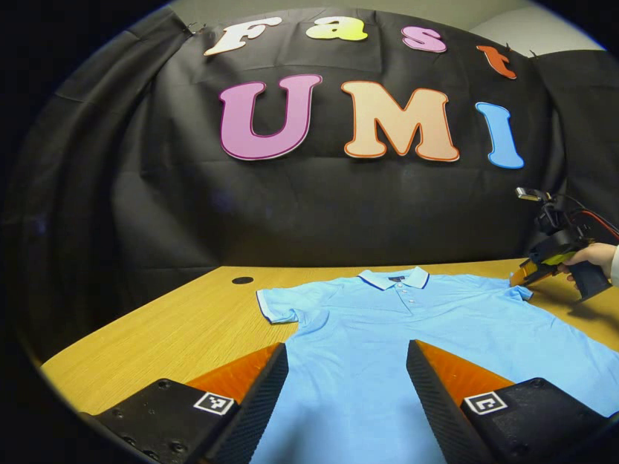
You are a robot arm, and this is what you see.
Comparing point <388, 139> with point <470, 369>, the nearer to the camera is point <470, 369>.
Comparing point <521, 284> with point <397, 78>, the nearer to the camera is point <521, 284>.
The camera is separated from point <222, 93> by 23.6 inches.
The camera is separated from point <426, 108> by 21.5 inches.
Straight-line distance, point <222, 93> to point <460, 158>: 29.8 inches.
The direct distance between point <470, 369> and point <388, 139> works out to 24.7 inches.
